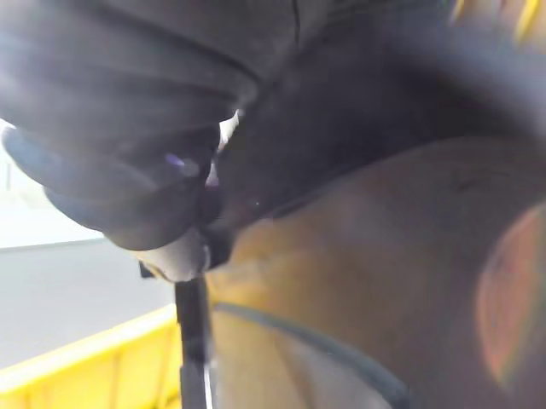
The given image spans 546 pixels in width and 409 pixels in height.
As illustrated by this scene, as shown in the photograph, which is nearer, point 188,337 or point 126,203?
point 126,203

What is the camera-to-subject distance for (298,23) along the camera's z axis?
0.067 metres

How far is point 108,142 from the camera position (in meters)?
0.063

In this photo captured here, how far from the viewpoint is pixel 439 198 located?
0.106m

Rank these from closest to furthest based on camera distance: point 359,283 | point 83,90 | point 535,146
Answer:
point 83,90, point 535,146, point 359,283

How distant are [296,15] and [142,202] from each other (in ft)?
0.225

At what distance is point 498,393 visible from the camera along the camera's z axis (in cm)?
7.8

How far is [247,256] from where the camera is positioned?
0.444ft

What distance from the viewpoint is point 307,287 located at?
127mm

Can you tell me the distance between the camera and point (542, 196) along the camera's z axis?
91mm

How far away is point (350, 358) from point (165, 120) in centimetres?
10.6

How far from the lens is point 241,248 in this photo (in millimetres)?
130

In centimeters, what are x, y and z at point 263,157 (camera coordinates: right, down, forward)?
(-0.1, -2.6, 11.6)

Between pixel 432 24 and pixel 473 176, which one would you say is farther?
pixel 473 176

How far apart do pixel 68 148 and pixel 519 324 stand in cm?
14.3

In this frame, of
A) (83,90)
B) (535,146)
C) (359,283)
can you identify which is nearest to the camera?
(83,90)

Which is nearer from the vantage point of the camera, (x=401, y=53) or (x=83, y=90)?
(x=83, y=90)

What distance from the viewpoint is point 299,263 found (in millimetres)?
135

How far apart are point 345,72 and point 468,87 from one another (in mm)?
38

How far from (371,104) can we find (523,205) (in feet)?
0.217

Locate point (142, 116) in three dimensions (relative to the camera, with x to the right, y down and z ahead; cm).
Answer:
(-3.1, -2.4, 6.3)

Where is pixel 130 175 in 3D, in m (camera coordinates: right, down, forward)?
(-0.038, -0.011, 0.073)

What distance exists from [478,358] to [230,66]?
0.118 metres
